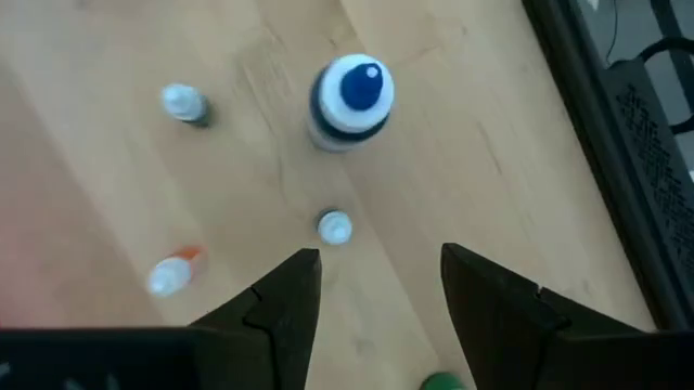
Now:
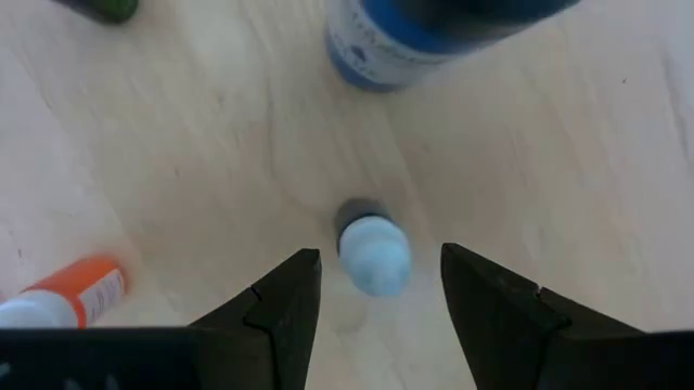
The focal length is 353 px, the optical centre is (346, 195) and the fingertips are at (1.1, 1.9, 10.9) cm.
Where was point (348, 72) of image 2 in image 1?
[320, 147]
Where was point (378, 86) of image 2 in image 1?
[336, 151]
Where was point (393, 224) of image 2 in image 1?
[345, 215]
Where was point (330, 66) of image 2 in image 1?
[310, 143]
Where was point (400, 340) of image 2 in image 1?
[360, 288]
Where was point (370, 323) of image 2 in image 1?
[341, 277]
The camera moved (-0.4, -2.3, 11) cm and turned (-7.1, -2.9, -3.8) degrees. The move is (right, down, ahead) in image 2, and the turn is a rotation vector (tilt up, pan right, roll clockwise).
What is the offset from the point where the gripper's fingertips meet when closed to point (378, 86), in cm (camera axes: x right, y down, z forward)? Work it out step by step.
Same point in image 1: (336, 151)
Lens distortion: small, but the shift is too small to rely on once the turn is undone
Estimated depth ≈ 10.5 cm
Right of the camera = (x - centre x) * depth / focal length = (378 - 346) * 10.5 / 353 = 1.0 cm
Down from the camera = (y - centre y) * depth / focal length = (86 - 195) * 10.5 / 353 = -3.2 cm
From the fingertips = (right, down, depth) - fingertips = (1.0, -3.2, 10.5) - (1.1, 1.9, 10.9) = (-0.1, -5.1, -0.4) cm
Would the fingertips close on that exact spot? no
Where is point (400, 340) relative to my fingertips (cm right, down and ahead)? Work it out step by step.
Same point in image 1: (360, 288)
Lens distortion: small
With the camera's turn undone = (360, 288) rotated by (7.1, 2.9, 3.8) degrees = (373, 244)
Shift in y = 244 - 340 = -96 px
Pixels from centre = 244 - 195 = 49 px
Depth = (focal length * move down - pixels from centre * move ahead) / shift = (353 * (-2.3) - 49 * 11) / (-96) = (-811.9 - 539) / (-96) = -1350.9 / (-96) = 14.1 cm
Right of the camera = (x - centre x) * depth / focal length = (400 - 346) * 14.1 / 353 = 2.2 cm
Down from the camera = (y - centre y) * depth / focal length = (340 - 195) * 14.1 / 353 = 5.8 cm
From the fingertips = (right, down, depth) - fingertips = (2.2, 5.8, 14.1) - (1.1, 1.9, 10.9) = (1.1, 3.9, 3.2) cm
Would the fingertips close on that exact spot? no
